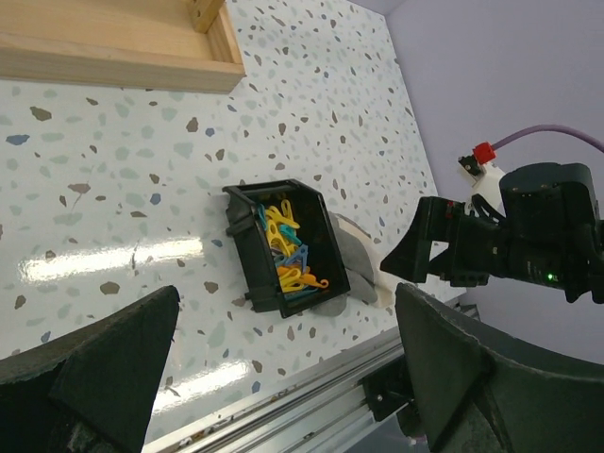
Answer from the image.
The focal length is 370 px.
(1) How far is the spot at (272, 306) from me, looking through this camera? In centimetres, please. Digits only.
Solution: 45.2
(2) Tell me the distance from the camera to the spot at (69, 371). In centimetres, please. Digits only.
Solution: 7.8
(3) How far does the camera sit from the spot at (574, 46)? In centimetres, please. Digits only.
Solution: 64.9
(4) What's the camera's distance to the spot at (44, 140)? In centimetres, please. Digits only.
Solution: 39.0
(5) What's the depth to the spot at (158, 109)? In centimetres, please. Digits only.
Solution: 47.9
(6) distance from camera to the spot at (529, 243)? In centimetres, please. Digits only.
Solution: 35.6
